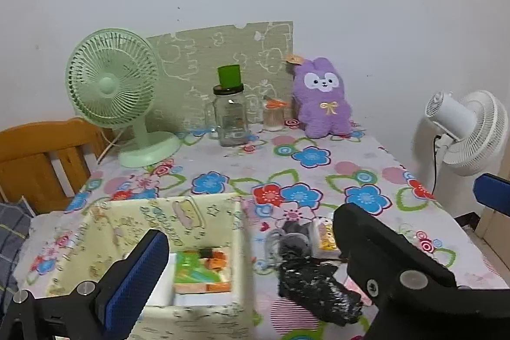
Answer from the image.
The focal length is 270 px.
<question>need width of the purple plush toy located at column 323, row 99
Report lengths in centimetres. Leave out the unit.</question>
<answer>13.8</answer>
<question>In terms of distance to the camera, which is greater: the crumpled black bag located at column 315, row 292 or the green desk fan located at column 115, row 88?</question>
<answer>green desk fan</answer>
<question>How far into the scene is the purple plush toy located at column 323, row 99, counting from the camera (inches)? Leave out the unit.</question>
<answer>24.8</answer>
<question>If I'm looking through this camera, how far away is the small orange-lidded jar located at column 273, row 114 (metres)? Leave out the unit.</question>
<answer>0.676</answer>
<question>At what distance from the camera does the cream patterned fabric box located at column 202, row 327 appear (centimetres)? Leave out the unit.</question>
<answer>17.4</answer>
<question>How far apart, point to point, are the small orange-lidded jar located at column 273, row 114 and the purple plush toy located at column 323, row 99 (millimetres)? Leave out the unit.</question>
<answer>133</answer>
